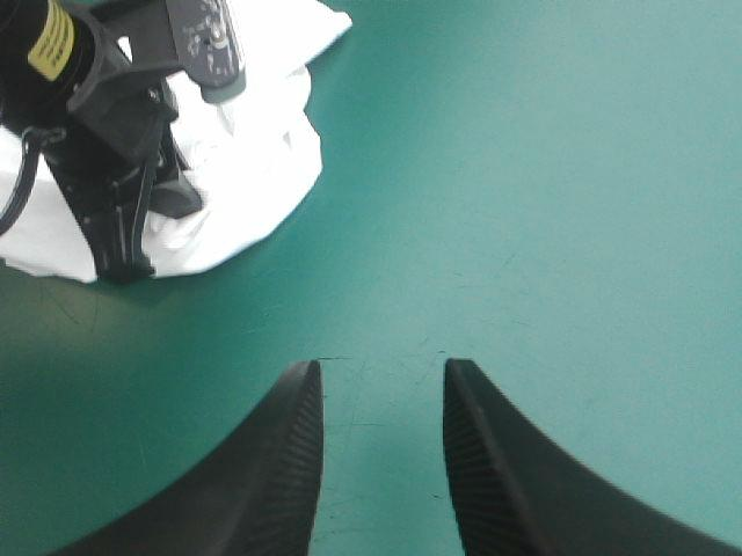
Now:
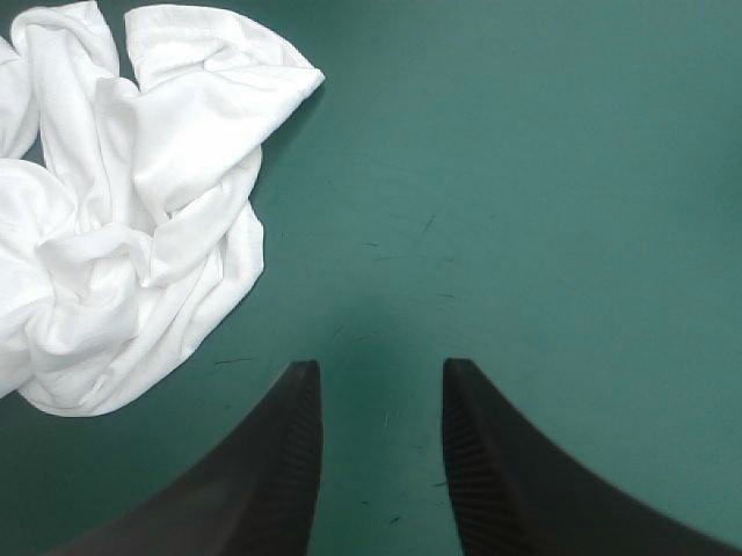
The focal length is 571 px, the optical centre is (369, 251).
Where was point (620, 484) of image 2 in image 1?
[673, 511]
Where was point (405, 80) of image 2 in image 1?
[495, 145]
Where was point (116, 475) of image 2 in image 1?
hidden
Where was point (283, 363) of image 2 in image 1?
[375, 364]
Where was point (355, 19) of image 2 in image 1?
[458, 95]
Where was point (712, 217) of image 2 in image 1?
out of view
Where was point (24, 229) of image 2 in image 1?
[192, 229]
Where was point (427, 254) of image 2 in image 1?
[505, 286]
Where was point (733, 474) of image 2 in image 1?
out of view
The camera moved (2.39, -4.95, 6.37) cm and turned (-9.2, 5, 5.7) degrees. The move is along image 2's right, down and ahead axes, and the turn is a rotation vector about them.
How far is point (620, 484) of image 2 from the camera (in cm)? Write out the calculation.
Match in image 1: (673, 511)
Lens distortion: small
Corrected for the turn = (673, 511) rotated by (9.2, -5, -5.7) degrees = (616, 373)
Parallax in y = 373 - 484 = -111 px
Pixels from centre = 373 - 251 = 122 px
Depth = (focal length × move down - pixels from centre × move ahead) / parallax = (571 × (-4.95) - 122 × 6.37) / (-111) = (-2826.45 - 777.14) / (-111) = -3603.59 / (-111) = 32.5 cm
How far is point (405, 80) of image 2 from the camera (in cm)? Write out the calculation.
Match in image 1: (495, 145)
Lens distortion: small
Corrected for the turn = (495, 145) rotated by (9.2, -5, -5.7) degrees = (432, 39)
Parallax in y = 39 - 80 = -41 px
Pixels from centre = 39 - 251 = -212 px
Depth = (focal length × move down - pixels from centre × move ahead) / parallax = (571 × (-4.95) - (-212) × 6.37) / (-41) = (-2826.45 - (-1350.44)) / (-41) = -1476.01 / (-41) = 36.0 cm
